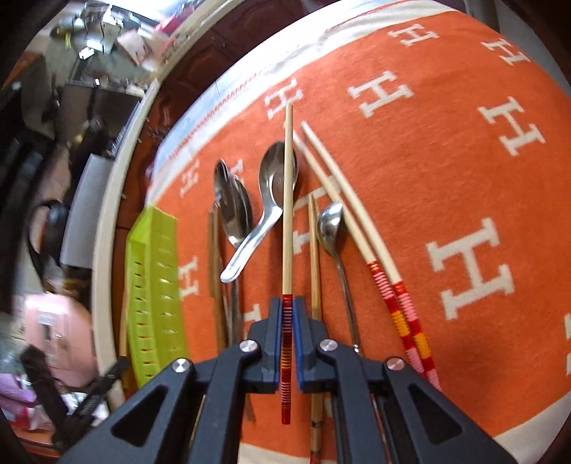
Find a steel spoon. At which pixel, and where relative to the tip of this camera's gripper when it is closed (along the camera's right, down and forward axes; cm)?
(274, 186), offset (-1.0, -8.6, 4.4)

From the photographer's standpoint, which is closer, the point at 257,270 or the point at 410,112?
the point at 410,112

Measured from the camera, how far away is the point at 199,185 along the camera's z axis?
265 mm

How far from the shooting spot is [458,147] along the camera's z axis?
0.097m

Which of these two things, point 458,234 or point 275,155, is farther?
point 275,155

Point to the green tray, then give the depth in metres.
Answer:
[156, 271], 0.230 metres

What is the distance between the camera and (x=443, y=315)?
9.3 centimetres

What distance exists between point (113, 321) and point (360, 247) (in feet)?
1.571

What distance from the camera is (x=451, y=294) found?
9.2 cm

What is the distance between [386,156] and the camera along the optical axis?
5.05 inches

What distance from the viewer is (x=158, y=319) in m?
0.206

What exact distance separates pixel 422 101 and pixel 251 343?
0.190m

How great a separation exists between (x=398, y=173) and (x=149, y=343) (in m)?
0.374

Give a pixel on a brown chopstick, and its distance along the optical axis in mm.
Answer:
[314, 250], 146 mm

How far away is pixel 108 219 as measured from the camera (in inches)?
15.11

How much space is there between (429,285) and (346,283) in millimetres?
51

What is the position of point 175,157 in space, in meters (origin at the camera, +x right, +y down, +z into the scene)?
(-0.210, -0.169, 0.353)

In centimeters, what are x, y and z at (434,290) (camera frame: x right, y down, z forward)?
(8.2, 2.4, 9.9)

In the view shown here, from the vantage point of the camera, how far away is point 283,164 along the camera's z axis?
0.552ft

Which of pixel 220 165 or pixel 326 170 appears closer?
pixel 326 170
